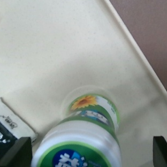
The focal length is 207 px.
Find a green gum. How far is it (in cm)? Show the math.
Location: (78, 164)
Opposite edges: (40, 143), (118, 143)
Apparent size = 118 - 40 = 78 px
Real size ≈ 4.5 cm
Depth = focal length × real size / apparent size = 207 × 4.5 / 78 = 11.9 cm
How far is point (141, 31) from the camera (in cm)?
18.3
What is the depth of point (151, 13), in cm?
18.0
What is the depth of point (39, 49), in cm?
18.7
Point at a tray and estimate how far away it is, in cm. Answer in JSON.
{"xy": [41, 45], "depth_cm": 18.7}
